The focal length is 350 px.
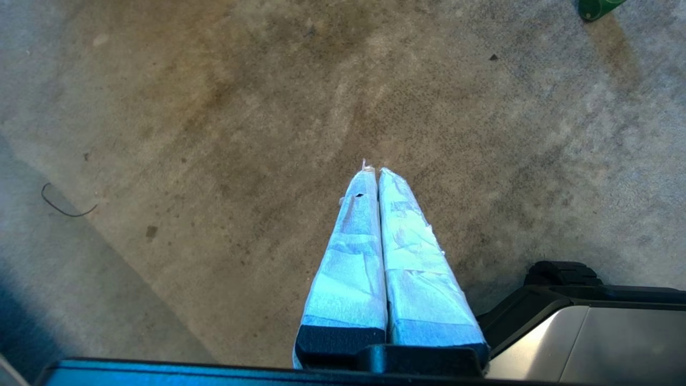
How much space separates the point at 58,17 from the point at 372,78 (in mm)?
554

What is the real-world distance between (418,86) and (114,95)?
0.529 metres

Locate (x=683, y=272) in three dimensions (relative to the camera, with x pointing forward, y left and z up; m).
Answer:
(0.597, -0.590, -0.129)

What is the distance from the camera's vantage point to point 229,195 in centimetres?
60.0

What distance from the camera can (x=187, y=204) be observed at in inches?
23.69

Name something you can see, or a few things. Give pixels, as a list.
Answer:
- green die [594, 7]

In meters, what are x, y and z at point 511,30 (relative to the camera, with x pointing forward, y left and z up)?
(0.587, -0.287, 0.287)

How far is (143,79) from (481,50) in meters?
0.585

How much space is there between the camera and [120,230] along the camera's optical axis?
0.605m

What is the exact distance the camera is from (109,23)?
1.948ft

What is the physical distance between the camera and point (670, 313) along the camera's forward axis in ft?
1.153

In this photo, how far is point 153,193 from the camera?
0.602 meters

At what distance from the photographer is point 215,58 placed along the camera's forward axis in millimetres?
593

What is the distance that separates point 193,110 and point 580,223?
2.293 feet

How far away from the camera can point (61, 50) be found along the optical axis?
59.6 cm
